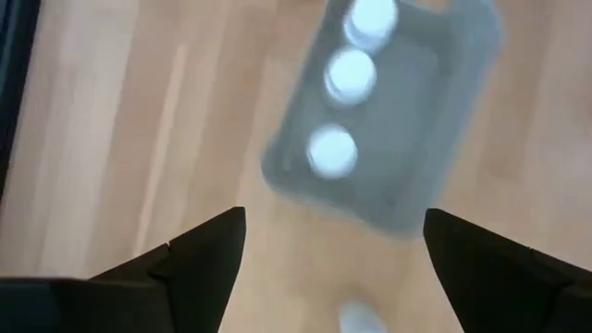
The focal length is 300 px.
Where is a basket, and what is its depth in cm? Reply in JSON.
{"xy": [406, 176], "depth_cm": 31.0}
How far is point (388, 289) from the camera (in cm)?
31.0
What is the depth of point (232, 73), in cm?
31.2
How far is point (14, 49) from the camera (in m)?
0.302
